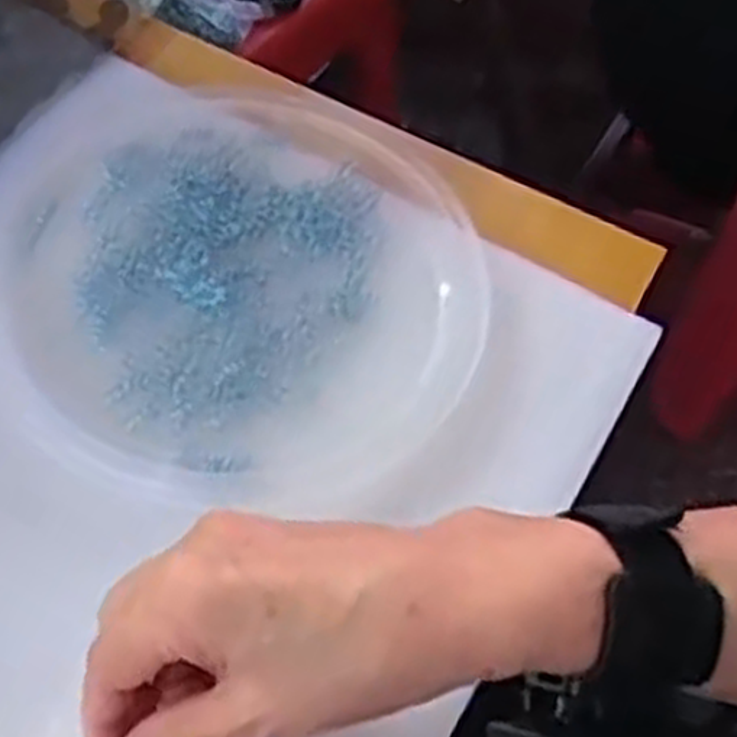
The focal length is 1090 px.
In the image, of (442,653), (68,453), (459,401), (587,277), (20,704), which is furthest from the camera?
(587,277)

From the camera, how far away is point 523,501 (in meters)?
0.495

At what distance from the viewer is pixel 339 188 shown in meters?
0.559

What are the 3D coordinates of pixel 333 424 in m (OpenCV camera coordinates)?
(-0.016, 0.024, 0.492)

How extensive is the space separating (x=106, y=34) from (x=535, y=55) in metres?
0.602

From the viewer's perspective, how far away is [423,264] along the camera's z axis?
0.543m

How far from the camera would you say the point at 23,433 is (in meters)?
0.460

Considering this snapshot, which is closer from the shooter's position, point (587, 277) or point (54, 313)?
point (54, 313)

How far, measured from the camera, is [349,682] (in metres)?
0.346

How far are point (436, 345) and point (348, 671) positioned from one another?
21.0cm

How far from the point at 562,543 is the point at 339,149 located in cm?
27.7

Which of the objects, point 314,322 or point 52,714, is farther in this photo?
point 314,322

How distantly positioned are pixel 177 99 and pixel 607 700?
14.66 inches

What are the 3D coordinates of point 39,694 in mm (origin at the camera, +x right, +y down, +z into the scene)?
(-123, 121, 412)

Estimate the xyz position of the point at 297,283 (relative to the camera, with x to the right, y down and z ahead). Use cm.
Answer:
(-3.4, -4.1, 52.5)

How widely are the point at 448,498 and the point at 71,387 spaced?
171 mm

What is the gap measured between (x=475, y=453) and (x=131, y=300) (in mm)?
172

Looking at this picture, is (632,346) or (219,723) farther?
(632,346)

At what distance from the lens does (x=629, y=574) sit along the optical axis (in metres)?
0.361

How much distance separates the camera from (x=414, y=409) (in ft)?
1.664

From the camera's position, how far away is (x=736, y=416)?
109.0 cm

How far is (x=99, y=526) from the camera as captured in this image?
17.40 inches

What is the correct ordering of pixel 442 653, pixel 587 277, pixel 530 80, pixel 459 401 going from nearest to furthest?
1. pixel 442 653
2. pixel 459 401
3. pixel 587 277
4. pixel 530 80
